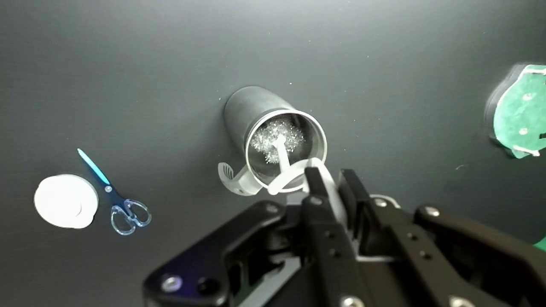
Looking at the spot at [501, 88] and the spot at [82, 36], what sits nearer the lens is the spot at [82, 36].
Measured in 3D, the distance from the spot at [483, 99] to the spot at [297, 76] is 0.390 m.
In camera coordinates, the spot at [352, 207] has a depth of 0.141 m.
